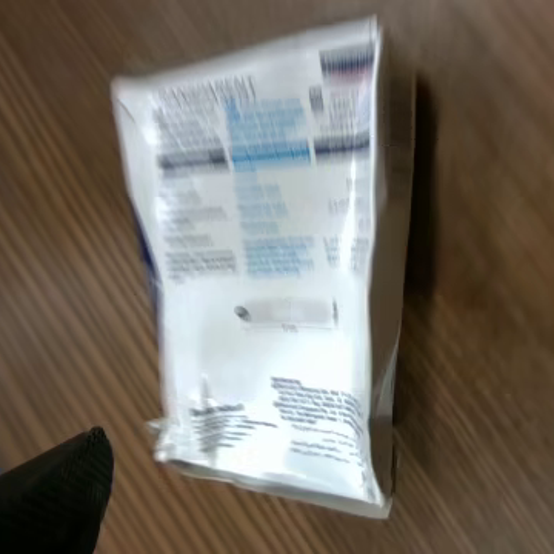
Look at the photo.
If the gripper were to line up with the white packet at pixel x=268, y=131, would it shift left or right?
Left
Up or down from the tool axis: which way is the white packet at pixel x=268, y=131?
Up
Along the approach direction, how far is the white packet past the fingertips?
40 millimeters
